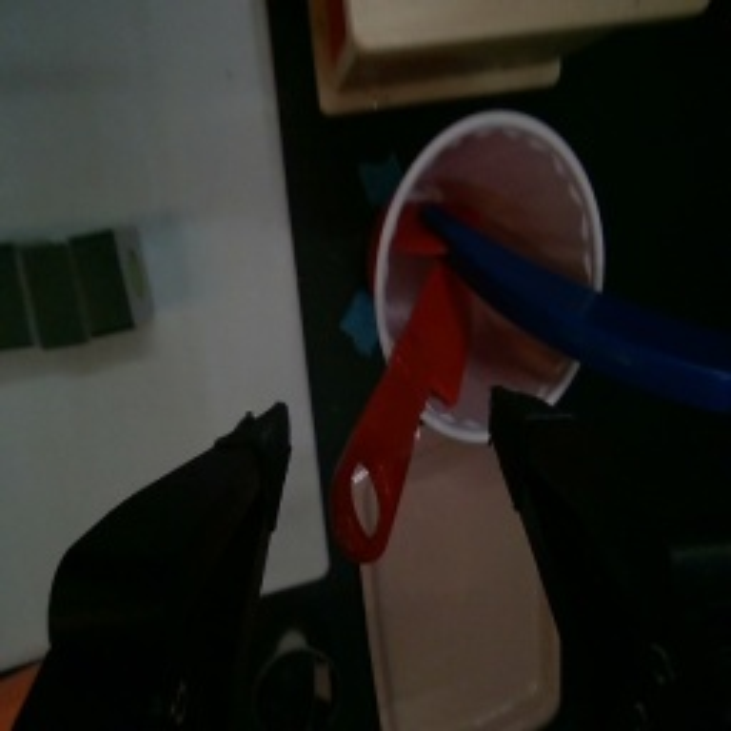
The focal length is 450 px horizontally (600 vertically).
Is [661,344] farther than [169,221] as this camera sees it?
No

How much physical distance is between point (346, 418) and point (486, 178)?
0.467 feet

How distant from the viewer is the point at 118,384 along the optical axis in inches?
10.50

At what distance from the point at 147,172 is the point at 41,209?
0.058 m

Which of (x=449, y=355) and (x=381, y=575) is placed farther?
(x=381, y=575)

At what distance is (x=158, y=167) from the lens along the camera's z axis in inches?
9.93

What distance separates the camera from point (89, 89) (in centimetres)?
23.9

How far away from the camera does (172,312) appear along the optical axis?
0.267m

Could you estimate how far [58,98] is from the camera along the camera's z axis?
237 millimetres

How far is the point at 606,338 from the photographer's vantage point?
185 mm

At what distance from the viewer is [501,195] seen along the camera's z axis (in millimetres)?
245

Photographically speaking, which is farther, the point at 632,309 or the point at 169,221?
the point at 169,221

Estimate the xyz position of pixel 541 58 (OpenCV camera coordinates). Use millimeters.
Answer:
(103, -137, 263)

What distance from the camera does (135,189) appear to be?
0.251 m

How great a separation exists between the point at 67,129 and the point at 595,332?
27.8cm

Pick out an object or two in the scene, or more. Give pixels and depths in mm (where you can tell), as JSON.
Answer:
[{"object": "red knife", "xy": [409, 372]}, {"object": "blue knife", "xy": [586, 321], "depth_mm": 191}]

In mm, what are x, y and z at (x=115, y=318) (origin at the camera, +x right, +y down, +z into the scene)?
(-129, -18, 227)

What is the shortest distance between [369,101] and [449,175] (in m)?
0.062
